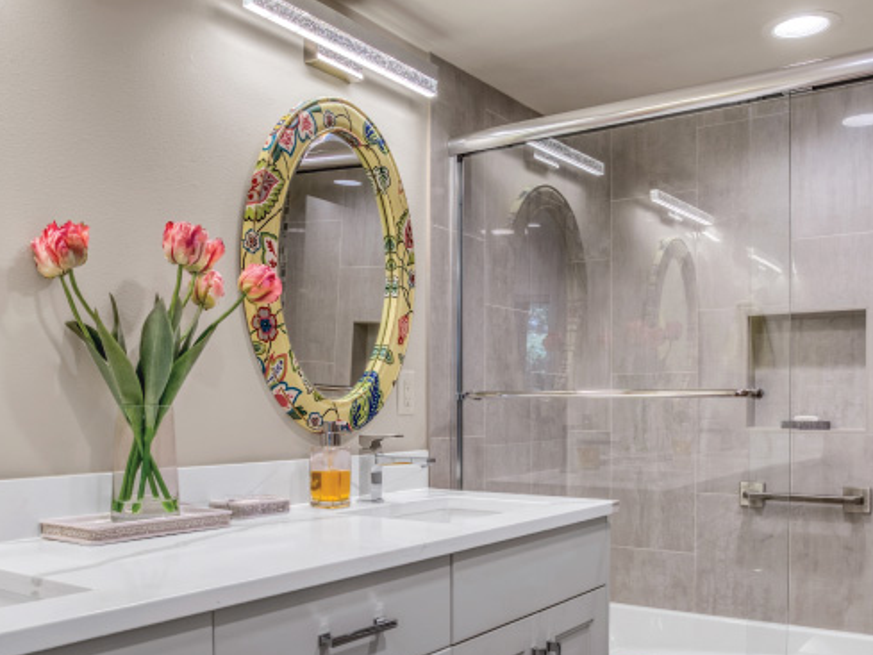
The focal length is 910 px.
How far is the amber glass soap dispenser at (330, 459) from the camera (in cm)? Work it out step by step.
Opposite edges: (330, 421), (330, 508)
True span ≈ 19.6 cm
Span in the image = 508 - 421 = 87 px
Depth = focal length × true span / span in the image = 910 × 19.6 / 87 = 205.0 cm
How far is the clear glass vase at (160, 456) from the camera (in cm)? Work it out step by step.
Opposite edges: (167, 410), (167, 513)
True span ≈ 18.6 cm
Span in the image = 513 - 410 = 103 px
Depth = focal length × true span / span in the image = 910 × 18.6 / 103 = 164.3 cm
